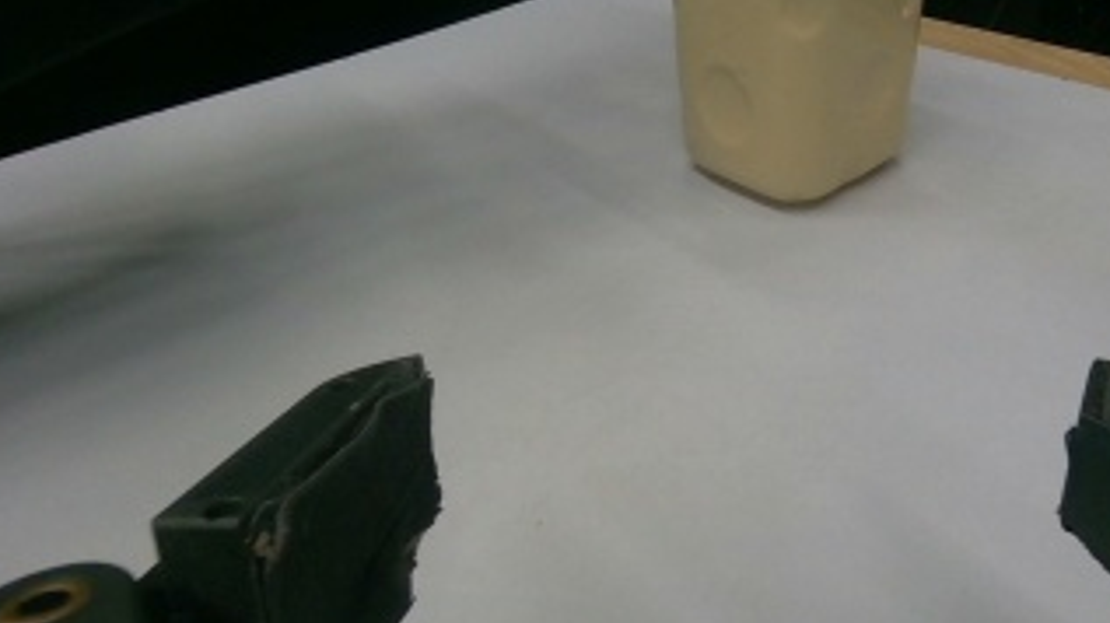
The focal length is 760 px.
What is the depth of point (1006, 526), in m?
0.197
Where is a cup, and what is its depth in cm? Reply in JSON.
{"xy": [796, 57], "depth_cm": 27.8}
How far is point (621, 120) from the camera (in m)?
0.413
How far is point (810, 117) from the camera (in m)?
0.295
